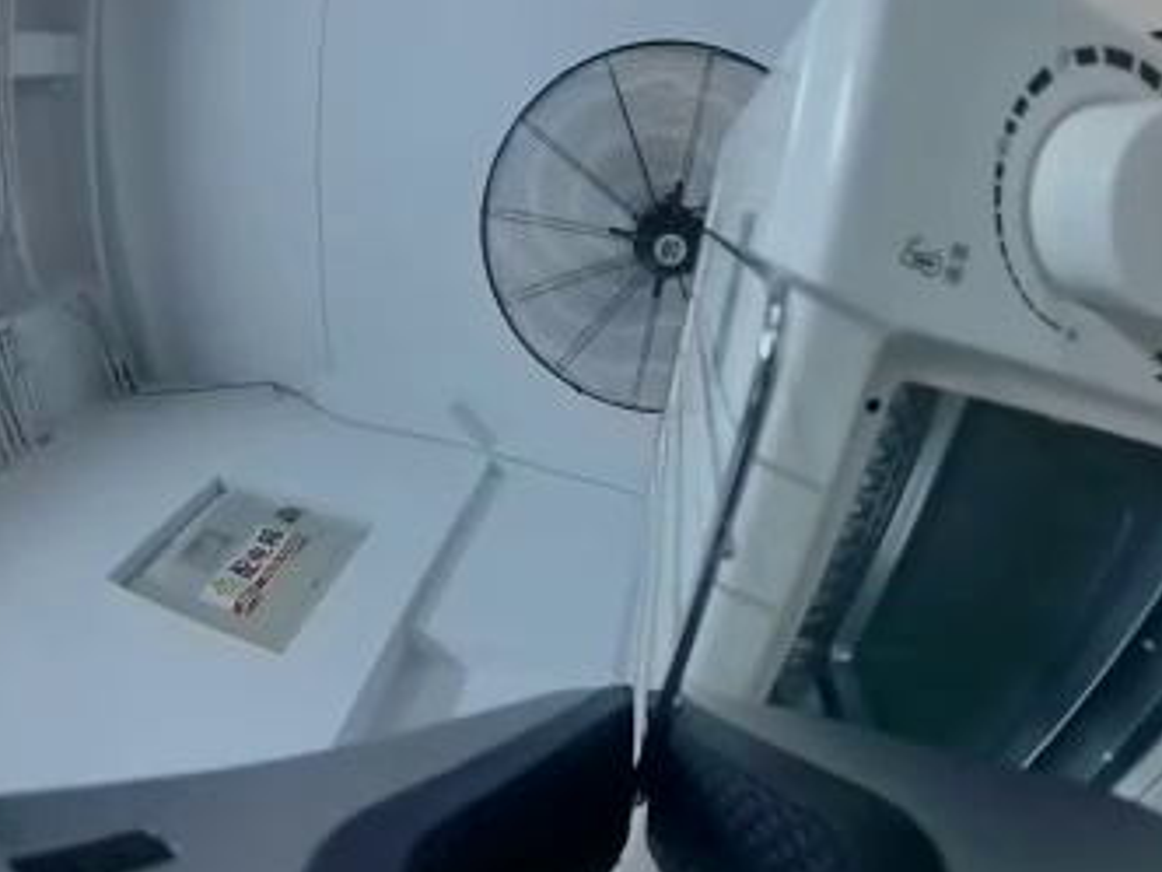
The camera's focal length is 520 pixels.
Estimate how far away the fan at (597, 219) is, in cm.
106.3
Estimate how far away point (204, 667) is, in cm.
85.7
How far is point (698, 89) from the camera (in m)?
0.915
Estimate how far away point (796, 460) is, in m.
0.110
